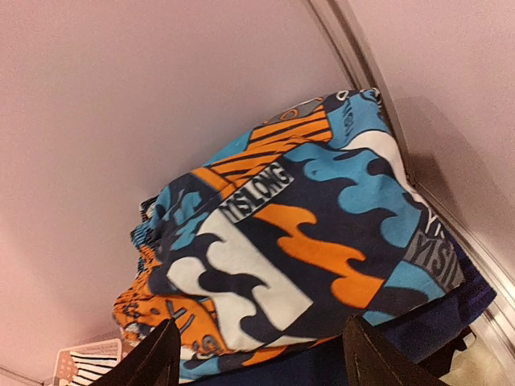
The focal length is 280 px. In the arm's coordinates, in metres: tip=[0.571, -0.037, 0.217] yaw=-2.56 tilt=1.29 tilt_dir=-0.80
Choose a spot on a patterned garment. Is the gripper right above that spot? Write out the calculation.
Patterned garment: pixel (301, 231)
Spot straight below the gripper: (329, 356)
Error right in the picture ~ 0.010 m (as if seen from straight overhead; perspective puts the point's pixel left of the landing spot)
Error up in the picture ~ 0.061 m
Picture right, in the arm's axes = (cos(yaw), sin(yaw)) = (cos(-2.56), sin(-2.56)) = (-0.836, -0.549)
Picture up, in the arm's axes = (-sin(yaw), cos(yaw)) = (0.549, -0.836)
Move = error right * picture right + error up * picture up = 0.010 * (-0.836, -0.549) + 0.061 * (0.549, -0.836) = (0.025, -0.056) m
Goal = tip + move = (0.571, -0.037) + (0.025, -0.056) = (0.596, -0.093) m
Distance to move = sqrt(0.025**2 + (-0.056)**2) = 0.061 m
Lined up (within 0.02 m)? 0.061 >= 0.02, so no
